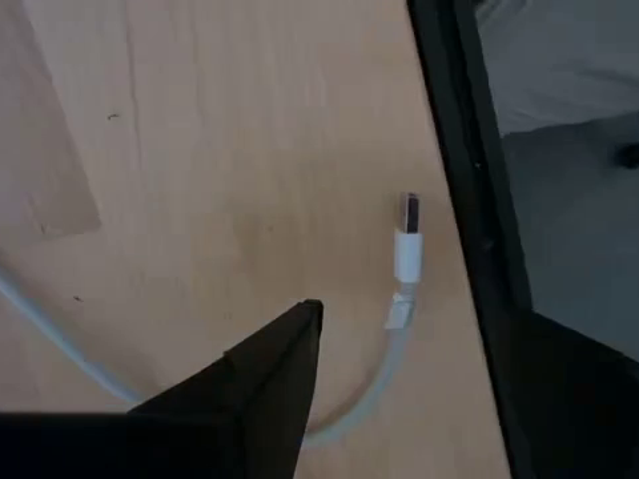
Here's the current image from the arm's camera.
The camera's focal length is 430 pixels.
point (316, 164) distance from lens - 0.149 metres
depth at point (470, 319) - 0.155 metres
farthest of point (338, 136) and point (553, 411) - point (338, 136)
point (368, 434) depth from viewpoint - 0.162 metres
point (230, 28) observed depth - 0.144 metres
